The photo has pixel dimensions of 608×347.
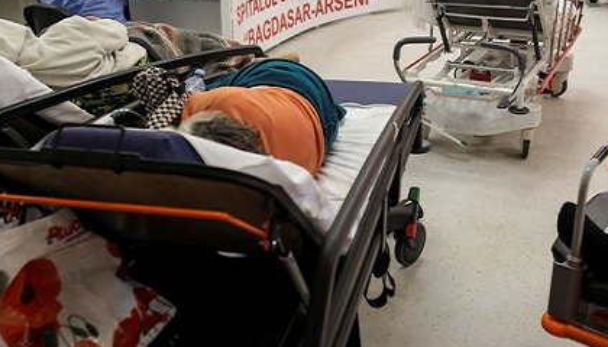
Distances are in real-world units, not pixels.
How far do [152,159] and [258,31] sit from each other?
418cm

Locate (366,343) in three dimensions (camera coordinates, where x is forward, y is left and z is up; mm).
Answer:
(2229, -218, -579)

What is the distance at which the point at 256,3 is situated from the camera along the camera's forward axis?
16.8ft

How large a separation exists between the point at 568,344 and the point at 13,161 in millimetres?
1815

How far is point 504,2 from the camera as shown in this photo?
336 centimetres

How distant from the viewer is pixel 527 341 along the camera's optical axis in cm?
220

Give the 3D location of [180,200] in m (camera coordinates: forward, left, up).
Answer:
(1.33, 0.25, -0.05)

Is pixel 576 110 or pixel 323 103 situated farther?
pixel 576 110

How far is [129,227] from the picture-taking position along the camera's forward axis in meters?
1.63

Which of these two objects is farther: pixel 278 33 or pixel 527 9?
pixel 278 33

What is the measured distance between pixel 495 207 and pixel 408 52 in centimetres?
293

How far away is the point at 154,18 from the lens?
189 inches

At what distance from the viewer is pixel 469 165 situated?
3500 mm

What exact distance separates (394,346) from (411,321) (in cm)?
15

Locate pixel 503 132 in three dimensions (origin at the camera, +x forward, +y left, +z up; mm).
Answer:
(3467, -1099, 226)

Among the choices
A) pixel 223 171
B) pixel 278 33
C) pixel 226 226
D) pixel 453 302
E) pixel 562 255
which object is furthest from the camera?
pixel 278 33

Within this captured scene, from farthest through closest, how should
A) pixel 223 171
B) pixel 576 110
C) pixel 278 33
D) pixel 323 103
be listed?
pixel 278 33
pixel 576 110
pixel 323 103
pixel 223 171

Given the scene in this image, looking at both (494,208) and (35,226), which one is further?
(494,208)

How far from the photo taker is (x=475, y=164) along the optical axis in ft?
11.5

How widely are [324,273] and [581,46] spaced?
5.39 m

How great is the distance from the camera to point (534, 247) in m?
2.71

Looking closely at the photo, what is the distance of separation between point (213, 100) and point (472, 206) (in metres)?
1.74

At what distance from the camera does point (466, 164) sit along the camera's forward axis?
11.5 ft
